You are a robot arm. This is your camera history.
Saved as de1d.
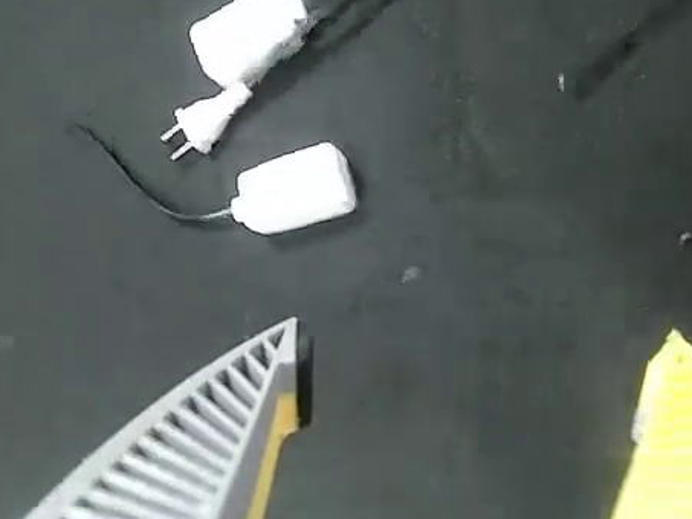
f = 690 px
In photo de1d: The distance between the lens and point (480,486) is 0.289 m.
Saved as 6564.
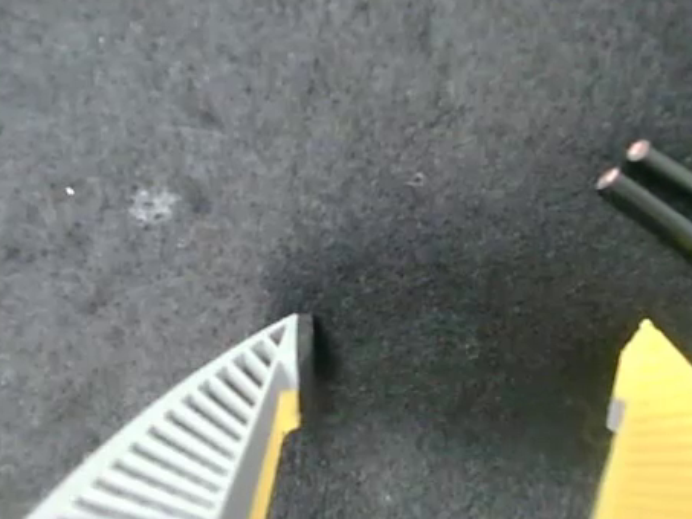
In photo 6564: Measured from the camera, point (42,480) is 0.128 m away.
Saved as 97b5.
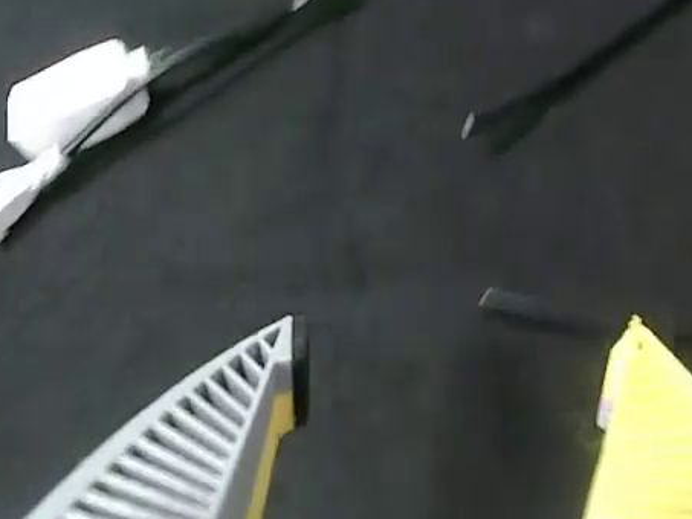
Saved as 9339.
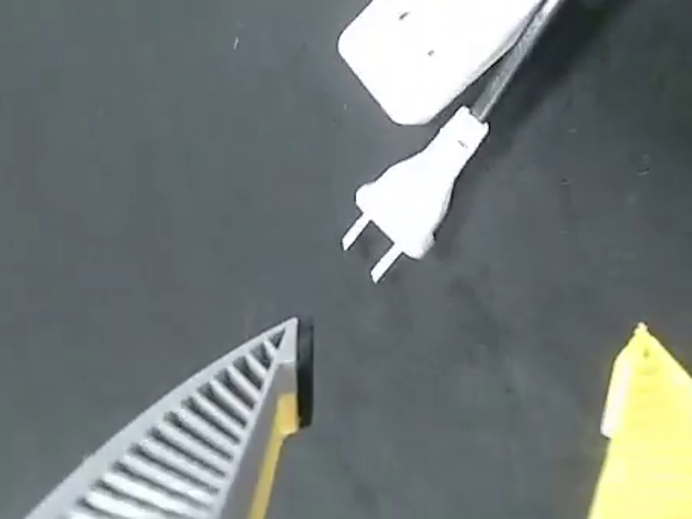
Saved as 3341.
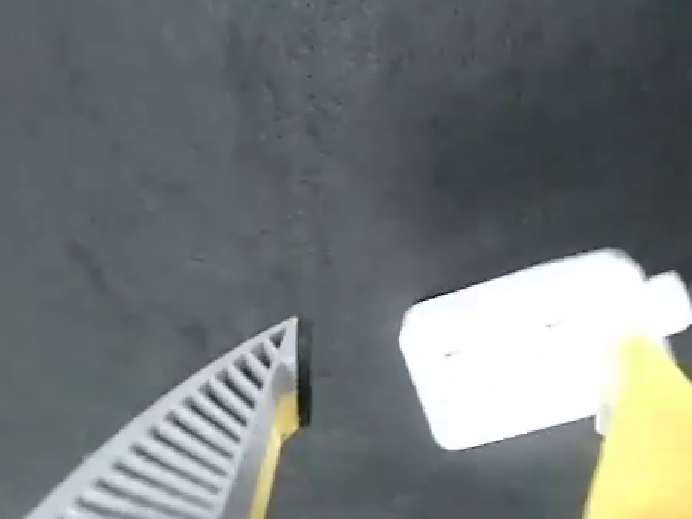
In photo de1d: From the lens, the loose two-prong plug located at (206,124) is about 0.349 m away.
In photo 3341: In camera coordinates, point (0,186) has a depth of 0.167 m.
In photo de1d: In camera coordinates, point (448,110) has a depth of 0.321 m.
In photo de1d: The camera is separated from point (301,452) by 0.314 m.
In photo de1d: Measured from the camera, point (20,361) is 0.367 m away.
